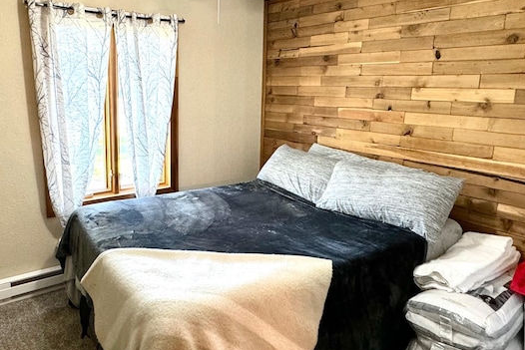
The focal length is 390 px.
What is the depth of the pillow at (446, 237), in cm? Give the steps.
Edge pixels: (458, 222), (426, 261)
Physical span ≈ 28.8 cm
Apparent span = √((458 − 426)² + (261 − 222)²) = 50 px
Distance = focal length × physical span ÷ apparent span = 390 × 28.8 ÷ 50 = 224.6 cm
